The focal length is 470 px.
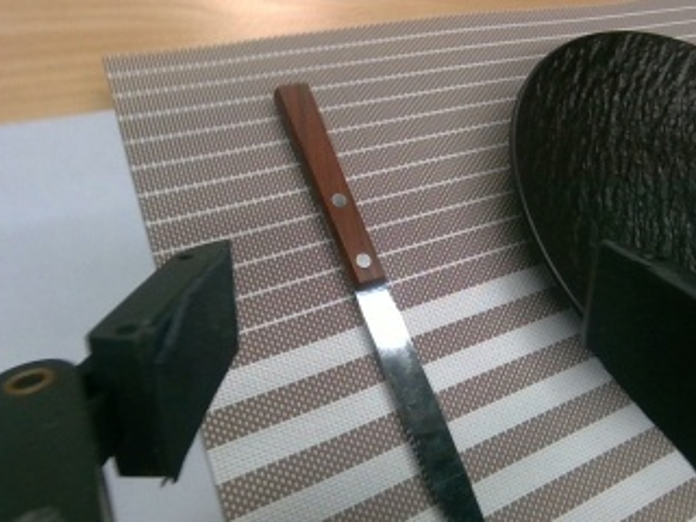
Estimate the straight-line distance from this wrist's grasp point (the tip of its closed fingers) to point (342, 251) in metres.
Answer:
0.077

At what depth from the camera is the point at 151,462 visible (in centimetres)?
7.1

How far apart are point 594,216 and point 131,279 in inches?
7.77

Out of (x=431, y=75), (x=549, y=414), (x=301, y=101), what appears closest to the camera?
(x=549, y=414)

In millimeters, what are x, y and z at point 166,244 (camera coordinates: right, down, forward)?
(-69, -6, 181)

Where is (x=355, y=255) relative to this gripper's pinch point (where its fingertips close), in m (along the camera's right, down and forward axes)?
(-0.010, -0.004, 0.073)

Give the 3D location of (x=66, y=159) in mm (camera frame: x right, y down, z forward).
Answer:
(-110, -40, 188)

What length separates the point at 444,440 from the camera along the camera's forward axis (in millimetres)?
170

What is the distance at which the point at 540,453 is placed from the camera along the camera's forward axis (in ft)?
0.577

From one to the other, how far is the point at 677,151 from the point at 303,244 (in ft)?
0.666

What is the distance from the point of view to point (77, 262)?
0.173 metres

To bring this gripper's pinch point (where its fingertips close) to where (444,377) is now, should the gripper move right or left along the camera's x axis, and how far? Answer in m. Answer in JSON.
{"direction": "right", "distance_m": 0.024}

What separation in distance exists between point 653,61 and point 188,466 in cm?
29.3

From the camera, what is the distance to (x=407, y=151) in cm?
22.0

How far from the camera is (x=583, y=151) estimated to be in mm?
225

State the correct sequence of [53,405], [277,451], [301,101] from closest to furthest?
[53,405], [277,451], [301,101]

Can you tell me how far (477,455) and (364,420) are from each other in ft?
0.145

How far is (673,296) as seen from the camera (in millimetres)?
78

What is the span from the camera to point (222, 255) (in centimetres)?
9.3

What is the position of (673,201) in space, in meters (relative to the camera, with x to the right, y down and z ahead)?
(0.161, -0.030, 0.227)

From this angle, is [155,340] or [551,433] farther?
[551,433]

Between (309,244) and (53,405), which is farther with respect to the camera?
(309,244)

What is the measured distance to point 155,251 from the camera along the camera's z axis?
0.590ft

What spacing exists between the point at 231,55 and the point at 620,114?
19.9 cm

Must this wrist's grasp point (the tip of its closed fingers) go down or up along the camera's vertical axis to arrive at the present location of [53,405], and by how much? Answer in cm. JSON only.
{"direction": "down", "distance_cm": 1.7}

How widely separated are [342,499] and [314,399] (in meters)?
0.034
